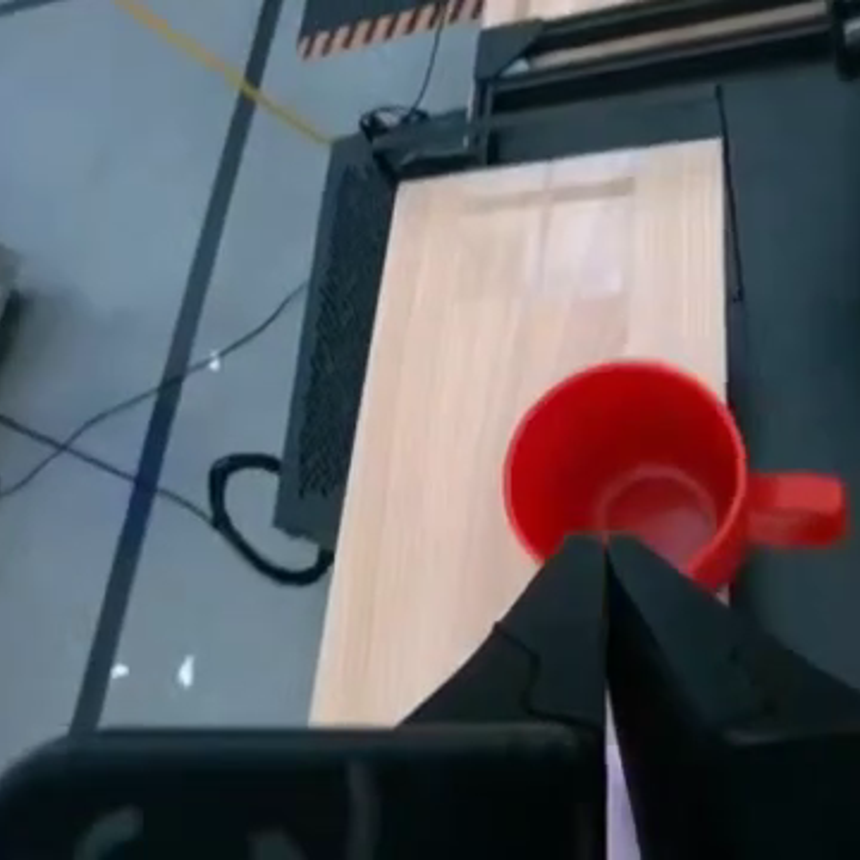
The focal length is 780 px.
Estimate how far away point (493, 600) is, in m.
0.360
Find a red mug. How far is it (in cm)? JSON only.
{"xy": [629, 457], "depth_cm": 31.5}
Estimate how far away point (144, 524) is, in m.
1.687
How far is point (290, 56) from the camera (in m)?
2.142
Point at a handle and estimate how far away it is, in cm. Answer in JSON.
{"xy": [799, 514], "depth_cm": 26.9}
